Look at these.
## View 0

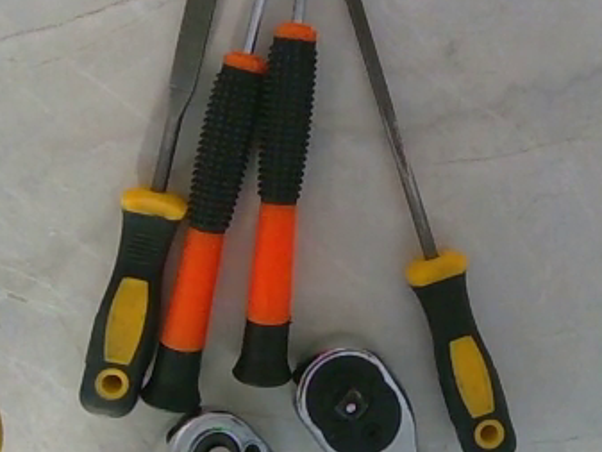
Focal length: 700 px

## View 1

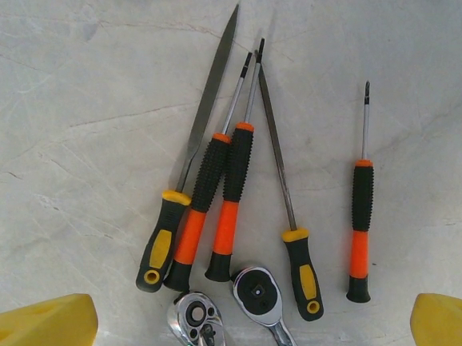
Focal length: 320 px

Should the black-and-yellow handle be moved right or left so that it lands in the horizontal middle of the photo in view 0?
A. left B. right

A.

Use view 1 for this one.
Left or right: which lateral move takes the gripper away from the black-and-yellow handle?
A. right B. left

A.

